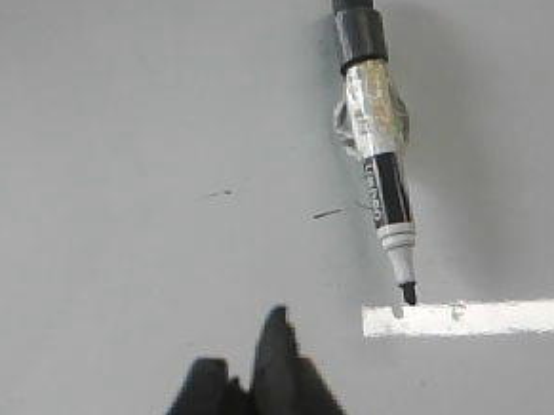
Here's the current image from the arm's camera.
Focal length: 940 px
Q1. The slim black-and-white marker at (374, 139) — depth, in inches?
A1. 14.1

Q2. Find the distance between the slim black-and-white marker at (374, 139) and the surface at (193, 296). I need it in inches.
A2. 3.7

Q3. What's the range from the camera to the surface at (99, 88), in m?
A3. 0.391

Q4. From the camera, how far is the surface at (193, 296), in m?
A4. 0.374

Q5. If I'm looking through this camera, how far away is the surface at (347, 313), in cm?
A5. 37.2

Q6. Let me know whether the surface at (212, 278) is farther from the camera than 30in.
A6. No

